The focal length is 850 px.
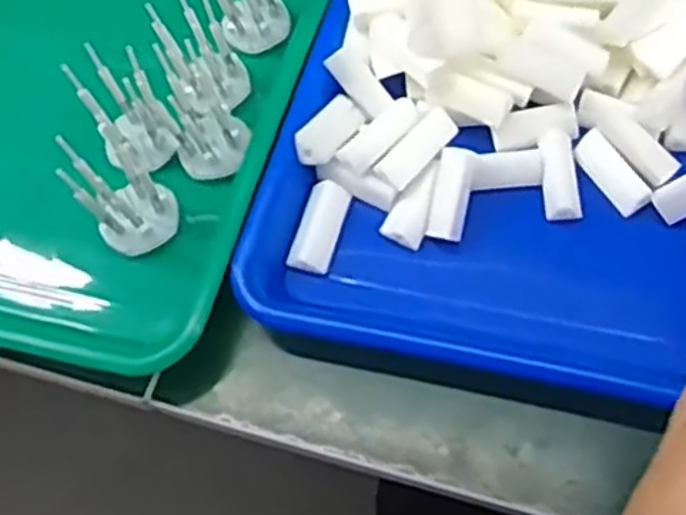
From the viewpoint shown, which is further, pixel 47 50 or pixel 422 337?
pixel 47 50

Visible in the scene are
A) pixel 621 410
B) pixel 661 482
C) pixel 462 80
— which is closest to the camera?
pixel 661 482

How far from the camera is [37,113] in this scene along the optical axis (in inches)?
20.98

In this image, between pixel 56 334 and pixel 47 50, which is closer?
pixel 56 334

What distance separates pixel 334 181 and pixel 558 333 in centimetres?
13.6

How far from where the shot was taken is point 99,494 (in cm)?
119.5

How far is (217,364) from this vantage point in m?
0.442

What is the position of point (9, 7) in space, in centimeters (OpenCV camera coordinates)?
(-20.3, -15.5, 53.9)

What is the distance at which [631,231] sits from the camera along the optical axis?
41.0 centimetres

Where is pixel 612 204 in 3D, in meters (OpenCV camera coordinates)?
(0.136, -0.026, 0.415)

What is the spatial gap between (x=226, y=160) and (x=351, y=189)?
70 millimetres

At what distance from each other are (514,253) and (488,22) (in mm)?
123

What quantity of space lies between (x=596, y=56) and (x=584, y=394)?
17.1cm

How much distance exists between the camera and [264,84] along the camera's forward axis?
18.61 inches

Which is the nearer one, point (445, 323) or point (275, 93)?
point (445, 323)

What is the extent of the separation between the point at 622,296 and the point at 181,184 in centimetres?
23.7

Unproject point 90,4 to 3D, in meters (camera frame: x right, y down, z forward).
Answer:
(-0.160, -0.162, 0.553)

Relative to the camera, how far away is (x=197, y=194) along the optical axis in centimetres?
46.5

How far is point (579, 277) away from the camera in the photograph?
0.410 m

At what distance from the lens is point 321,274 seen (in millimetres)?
430

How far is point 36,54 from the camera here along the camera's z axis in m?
0.544

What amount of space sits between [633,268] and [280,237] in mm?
176

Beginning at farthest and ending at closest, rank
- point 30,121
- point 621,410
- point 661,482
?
point 30,121, point 621,410, point 661,482
